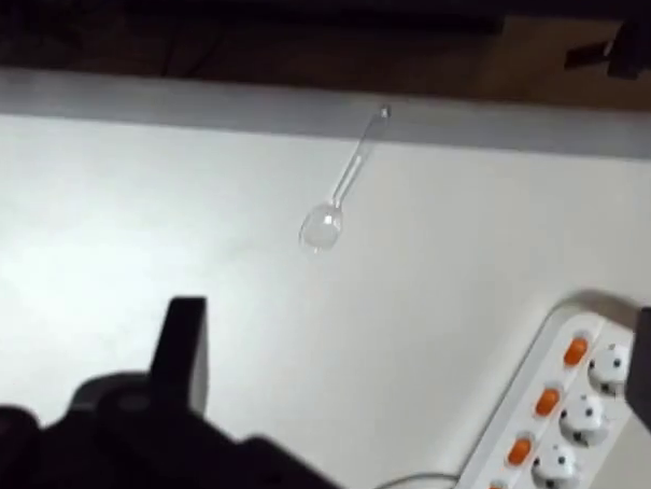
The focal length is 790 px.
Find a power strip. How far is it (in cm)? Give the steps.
Position in the image: (560, 417)
Opposite edges: (504, 393), (609, 451)
Size in the image = √((609 − 504)² + (451 − 393)²) = 120 px
Actual size ≈ 8.4 cm
Depth = focal length × actual size ÷ size in the image = 790 × 8.4 ÷ 120 = 55.3 cm
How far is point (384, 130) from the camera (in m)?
0.572
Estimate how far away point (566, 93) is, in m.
1.244
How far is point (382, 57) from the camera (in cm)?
125.3
